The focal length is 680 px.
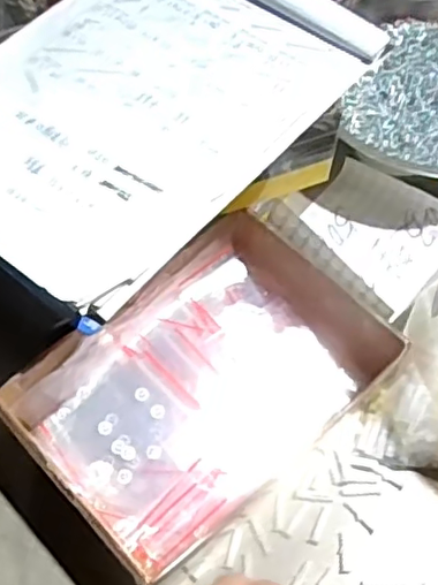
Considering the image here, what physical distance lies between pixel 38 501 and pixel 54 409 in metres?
0.070

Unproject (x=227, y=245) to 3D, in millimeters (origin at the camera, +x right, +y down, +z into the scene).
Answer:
(7, -38, 566)

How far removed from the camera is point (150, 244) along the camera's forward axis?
16.54 inches

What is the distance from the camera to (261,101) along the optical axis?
1.564 ft

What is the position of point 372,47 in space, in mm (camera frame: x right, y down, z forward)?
(107, -170, 500)

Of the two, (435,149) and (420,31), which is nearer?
(435,149)

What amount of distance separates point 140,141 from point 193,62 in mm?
78

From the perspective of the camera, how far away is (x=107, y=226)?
42.9 centimetres

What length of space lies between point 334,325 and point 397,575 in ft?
0.626

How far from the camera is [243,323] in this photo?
54.3 cm

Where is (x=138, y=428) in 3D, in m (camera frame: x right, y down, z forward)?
(-0.060, 0.102, 0.495)

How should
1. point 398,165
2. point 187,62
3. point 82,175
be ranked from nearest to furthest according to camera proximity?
point 82,175 → point 187,62 → point 398,165

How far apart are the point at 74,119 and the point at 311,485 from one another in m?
0.315

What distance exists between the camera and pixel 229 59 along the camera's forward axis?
497mm

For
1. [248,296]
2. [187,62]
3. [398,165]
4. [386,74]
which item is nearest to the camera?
[187,62]

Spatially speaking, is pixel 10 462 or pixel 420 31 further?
pixel 420 31

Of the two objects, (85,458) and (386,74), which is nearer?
(85,458)

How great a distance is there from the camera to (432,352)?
20.02 inches

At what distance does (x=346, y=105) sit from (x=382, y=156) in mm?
73

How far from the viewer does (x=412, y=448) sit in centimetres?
49.6

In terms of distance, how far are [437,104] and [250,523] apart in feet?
1.438

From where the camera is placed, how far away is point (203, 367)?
524mm

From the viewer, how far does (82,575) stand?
46.6cm
